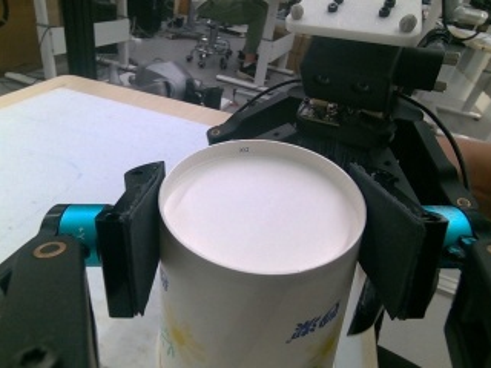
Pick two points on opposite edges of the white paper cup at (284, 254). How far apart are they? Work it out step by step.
Real size ≈ 5.0 cm
Edge pixels: (161, 253), (356, 255)
Apparent size = √((356 - 161)² + (255 - 253)²) = 195 px
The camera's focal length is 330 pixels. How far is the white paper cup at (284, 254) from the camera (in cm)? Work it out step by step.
Distance from the camera = focal length × real size / apparent size = 330 × 5.0 / 195 = 8.5 cm
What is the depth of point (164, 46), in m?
3.463
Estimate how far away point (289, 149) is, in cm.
11.5
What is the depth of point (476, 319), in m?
0.065
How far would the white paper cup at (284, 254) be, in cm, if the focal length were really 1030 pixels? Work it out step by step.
Distance from the camera = focal length × real size / apparent size = 1030 × 5.0 / 195 = 26.4 cm
